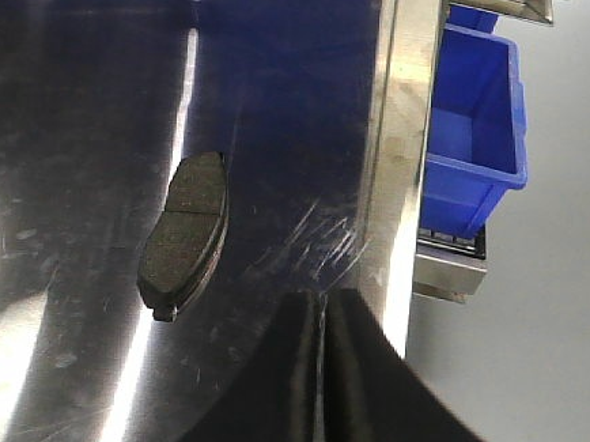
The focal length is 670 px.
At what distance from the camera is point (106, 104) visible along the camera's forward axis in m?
0.46

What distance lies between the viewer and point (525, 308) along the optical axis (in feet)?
4.14

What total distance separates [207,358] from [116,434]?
52mm

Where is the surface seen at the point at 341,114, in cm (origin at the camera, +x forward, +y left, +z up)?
(44.8, -3.2, 7.2)

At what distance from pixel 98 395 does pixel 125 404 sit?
0.01m

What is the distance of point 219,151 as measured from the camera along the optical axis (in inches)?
16.76

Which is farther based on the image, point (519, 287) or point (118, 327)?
point (519, 287)

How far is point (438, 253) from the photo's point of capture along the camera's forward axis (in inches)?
42.10

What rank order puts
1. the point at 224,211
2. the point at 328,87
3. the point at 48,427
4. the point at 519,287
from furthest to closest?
the point at 519,287 > the point at 328,87 > the point at 224,211 > the point at 48,427

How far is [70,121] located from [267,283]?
183 millimetres

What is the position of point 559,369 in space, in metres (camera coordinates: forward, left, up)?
(1.187, -0.462, -0.258)

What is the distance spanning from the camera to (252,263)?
1.218 ft

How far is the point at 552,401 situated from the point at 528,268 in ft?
0.88

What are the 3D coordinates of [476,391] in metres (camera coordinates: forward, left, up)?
(1.167, -0.311, -0.290)

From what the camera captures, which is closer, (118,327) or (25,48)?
(118,327)

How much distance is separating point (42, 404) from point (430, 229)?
861 mm

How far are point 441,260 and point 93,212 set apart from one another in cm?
75.0

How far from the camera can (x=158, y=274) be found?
1.152ft

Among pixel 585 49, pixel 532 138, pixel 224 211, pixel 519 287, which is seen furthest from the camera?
pixel 585 49

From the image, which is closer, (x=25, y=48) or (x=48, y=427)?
(x=48, y=427)

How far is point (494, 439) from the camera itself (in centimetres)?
111.8

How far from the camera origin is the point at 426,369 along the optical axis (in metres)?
1.19

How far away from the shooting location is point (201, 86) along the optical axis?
467mm
